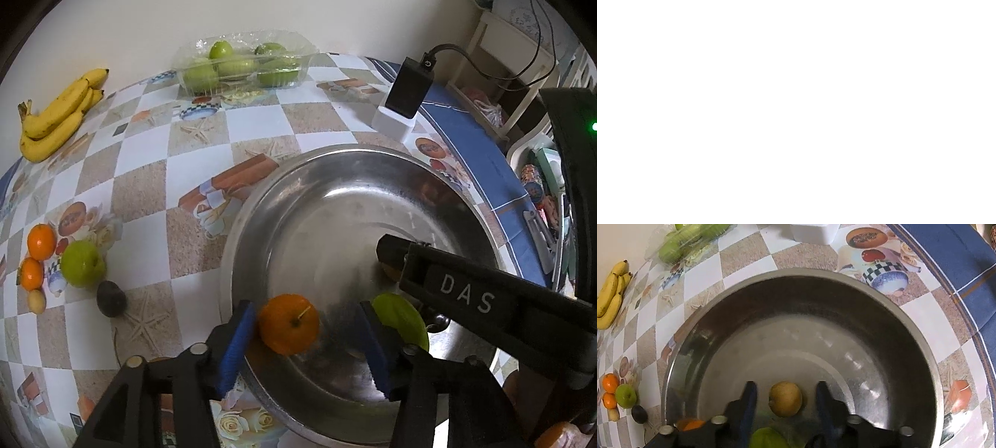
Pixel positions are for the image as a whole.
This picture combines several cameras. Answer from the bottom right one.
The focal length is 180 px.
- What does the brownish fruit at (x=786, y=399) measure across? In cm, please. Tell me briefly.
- About 2.5 centimeters, judging by the image.
